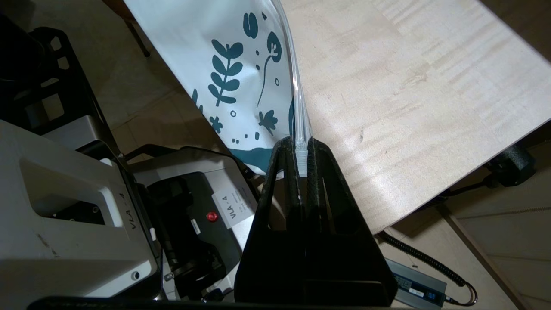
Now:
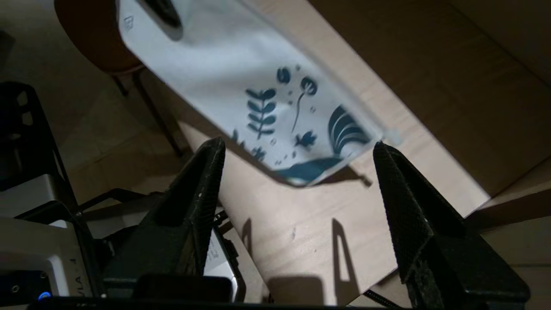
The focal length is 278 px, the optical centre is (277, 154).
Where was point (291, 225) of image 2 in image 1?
[358, 128]
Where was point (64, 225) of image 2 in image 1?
[110, 163]
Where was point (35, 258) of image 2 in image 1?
[88, 190]
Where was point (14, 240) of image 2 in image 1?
[70, 166]
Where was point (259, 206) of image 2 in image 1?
[322, 111]
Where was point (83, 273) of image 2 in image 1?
[132, 208]
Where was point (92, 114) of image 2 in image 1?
[116, 77]
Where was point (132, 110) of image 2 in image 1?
[155, 71]
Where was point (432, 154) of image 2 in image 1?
[513, 51]
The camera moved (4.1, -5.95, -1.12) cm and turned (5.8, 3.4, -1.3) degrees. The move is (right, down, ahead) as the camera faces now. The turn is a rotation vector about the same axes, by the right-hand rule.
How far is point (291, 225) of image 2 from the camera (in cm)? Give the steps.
Match in image 1: (358, 128)
Lens distortion: small
Without the rotation = (358, 128) rotated by (-5.8, -3.4, 1.3) degrees = (340, 158)
Parallax in y = 158 - 225 = -67 px
Pixels from centre = 158 - 154 = 4 px
Depth = (focal length * move down - pixels from centre * move ahead) / parallax = (278 * (-5.95) - 4 * (-1.12)) / (-67) = (-1654.1 - (-4.48)) / (-67) = -1649.62 / (-67) = 24.6 cm
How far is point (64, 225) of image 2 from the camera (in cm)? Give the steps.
Match in image 1: (110, 163)
Lens distortion: small
Without the rotation = (110, 163) rotated by (-5.8, -3.4, 1.3) degrees = (85, 188)
Parallax in y = 188 - 225 = -37 px
Pixels from centre = 188 - 154 = 34 px
Depth = (focal length * move down - pixels from centre * move ahead) / parallax = (278 * (-5.95) - 34 * (-1.12)) / (-37) = (-1654.1 - (-38.08)) / (-37) = -1616.02 / (-37) = 43.7 cm
